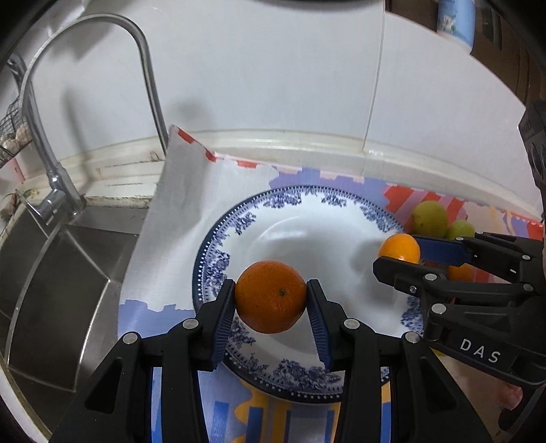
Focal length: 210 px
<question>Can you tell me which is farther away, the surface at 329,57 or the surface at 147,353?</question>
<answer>The surface at 329,57</answer>
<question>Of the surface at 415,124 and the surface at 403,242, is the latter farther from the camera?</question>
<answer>No</answer>
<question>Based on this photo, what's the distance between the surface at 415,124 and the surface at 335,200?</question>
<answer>16.3 centimeters</answer>
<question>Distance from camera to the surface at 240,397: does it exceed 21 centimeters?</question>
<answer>No</answer>
